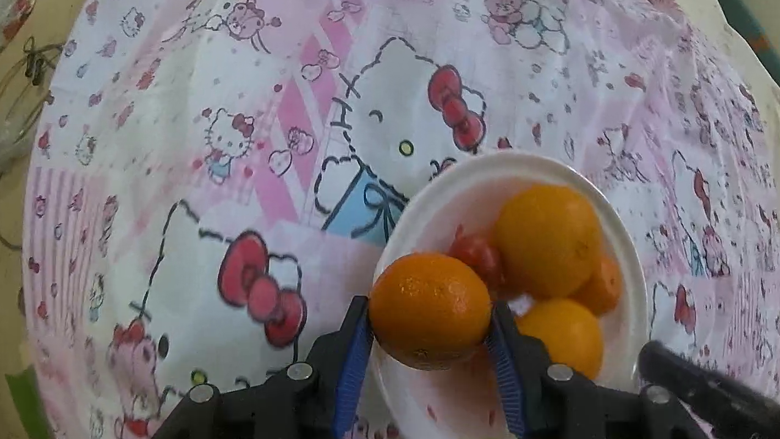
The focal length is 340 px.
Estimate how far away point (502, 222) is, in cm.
17.4
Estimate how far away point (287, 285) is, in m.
0.134
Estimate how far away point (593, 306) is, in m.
0.186
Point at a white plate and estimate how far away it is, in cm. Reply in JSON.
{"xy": [449, 413], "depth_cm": 15.6}
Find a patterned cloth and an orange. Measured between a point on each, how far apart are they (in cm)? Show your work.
Patterned cloth: at (241, 106), depth: about 13.7 cm
Orange: at (427, 304), depth: about 9.9 cm
Difference in the image plane: about 11.9 cm
Depth difference = 13.7 - 9.9 = 3.8 cm
Distance = sqrt(difference in the image plane^2 + depth difference^2) = sqrt(11.9^2 + 3.8^2) = 12.5 cm
